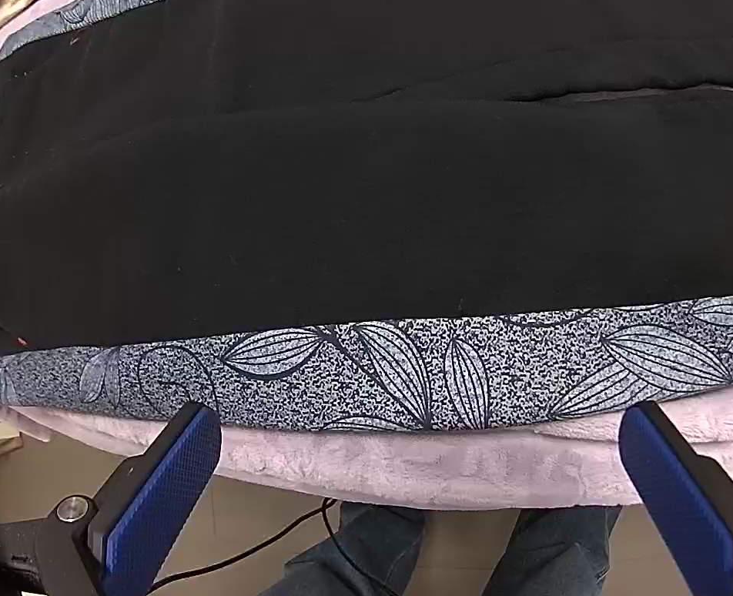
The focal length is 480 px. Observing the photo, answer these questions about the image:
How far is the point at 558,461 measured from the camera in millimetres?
199

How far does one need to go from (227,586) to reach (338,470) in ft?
2.902

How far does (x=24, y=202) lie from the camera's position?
290mm

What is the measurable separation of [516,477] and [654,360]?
3.35 inches

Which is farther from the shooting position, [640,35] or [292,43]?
[292,43]

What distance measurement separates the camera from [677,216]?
177 mm

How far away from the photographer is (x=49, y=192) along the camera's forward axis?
27.9 centimetres

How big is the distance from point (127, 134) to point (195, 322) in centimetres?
13.3

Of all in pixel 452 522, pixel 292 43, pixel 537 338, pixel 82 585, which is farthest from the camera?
pixel 452 522

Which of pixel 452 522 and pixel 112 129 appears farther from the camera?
pixel 452 522

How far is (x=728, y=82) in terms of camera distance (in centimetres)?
17.7

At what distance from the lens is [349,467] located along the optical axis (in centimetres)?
22.3

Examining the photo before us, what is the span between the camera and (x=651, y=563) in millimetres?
668

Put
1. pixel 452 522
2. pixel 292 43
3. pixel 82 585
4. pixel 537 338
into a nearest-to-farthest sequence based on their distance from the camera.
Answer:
1. pixel 82 585
2. pixel 537 338
3. pixel 292 43
4. pixel 452 522

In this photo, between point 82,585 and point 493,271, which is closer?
point 82,585

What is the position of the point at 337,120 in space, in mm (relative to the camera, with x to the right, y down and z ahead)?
(-16, -87, 223)

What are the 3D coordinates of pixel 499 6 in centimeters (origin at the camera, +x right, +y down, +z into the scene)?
(7.0, -16.1, 22.0)

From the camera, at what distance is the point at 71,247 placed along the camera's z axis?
26.5 centimetres

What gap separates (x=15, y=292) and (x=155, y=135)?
0.167 metres

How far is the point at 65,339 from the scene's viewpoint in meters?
0.259

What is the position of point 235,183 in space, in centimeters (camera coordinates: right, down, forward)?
(-6.8, -5.8, 23.5)

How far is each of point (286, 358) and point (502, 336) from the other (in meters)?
0.096

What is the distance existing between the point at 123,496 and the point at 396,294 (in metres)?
0.146
